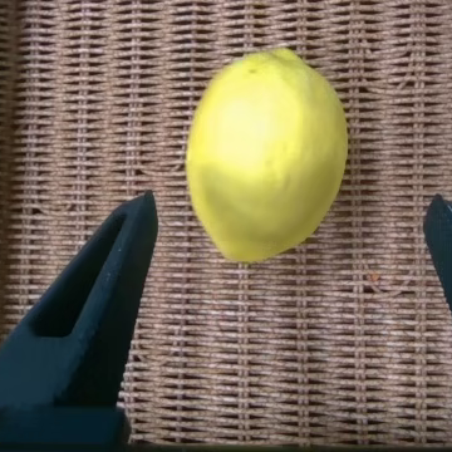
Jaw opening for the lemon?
Around 67 mm.
